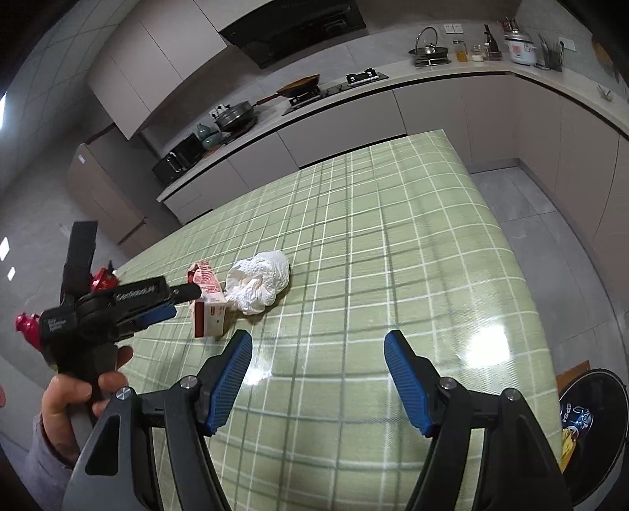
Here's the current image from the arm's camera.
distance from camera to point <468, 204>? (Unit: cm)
About 22.5 cm.

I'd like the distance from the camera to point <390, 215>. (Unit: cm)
About 27.2 cm.

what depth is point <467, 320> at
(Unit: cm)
About 16.1 cm.

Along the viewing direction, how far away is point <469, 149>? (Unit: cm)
About 129.5 cm.

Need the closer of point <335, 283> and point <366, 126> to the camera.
Point <335, 283>.

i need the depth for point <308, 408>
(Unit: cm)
About 17.6 cm.

